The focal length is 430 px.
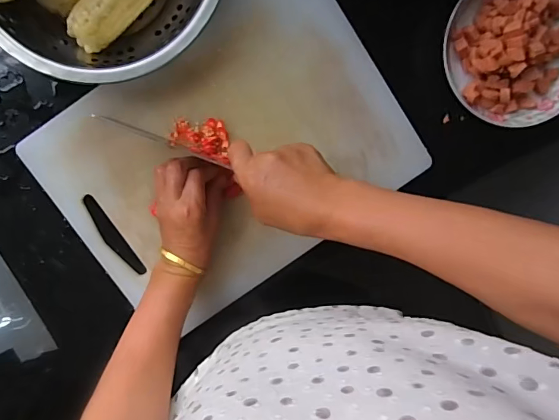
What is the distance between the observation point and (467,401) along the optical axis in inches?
7.64

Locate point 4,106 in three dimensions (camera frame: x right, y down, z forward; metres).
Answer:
(-0.317, -0.119, 0.459)

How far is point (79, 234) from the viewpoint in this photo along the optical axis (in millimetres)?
475

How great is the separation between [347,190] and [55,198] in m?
0.325

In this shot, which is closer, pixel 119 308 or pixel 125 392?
pixel 125 392

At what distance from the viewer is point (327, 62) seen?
1.640ft

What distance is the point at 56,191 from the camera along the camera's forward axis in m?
0.463

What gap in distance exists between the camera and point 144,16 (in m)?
0.479

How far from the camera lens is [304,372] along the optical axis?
24.5 centimetres

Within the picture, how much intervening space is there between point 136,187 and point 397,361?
0.350 m

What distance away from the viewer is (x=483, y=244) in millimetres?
314

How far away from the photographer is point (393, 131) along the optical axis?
522mm

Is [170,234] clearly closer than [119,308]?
Yes

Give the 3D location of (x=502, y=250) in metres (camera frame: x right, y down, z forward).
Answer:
(0.142, 0.027, 0.305)

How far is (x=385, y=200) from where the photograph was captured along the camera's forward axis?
36.1 cm

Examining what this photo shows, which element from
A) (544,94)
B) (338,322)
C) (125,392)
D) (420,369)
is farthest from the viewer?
(544,94)

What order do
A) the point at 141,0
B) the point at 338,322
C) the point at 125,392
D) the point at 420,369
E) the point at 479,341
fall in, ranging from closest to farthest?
the point at 420,369, the point at 479,341, the point at 338,322, the point at 125,392, the point at 141,0

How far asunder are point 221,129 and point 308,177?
0.150m

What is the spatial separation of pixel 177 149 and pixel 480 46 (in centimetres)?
36.2

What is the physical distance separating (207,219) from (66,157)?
17.6cm

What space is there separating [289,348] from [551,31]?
50.6 centimetres

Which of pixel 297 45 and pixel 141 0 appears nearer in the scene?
pixel 141 0

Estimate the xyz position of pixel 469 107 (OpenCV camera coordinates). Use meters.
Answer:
(0.211, -0.115, 0.532)
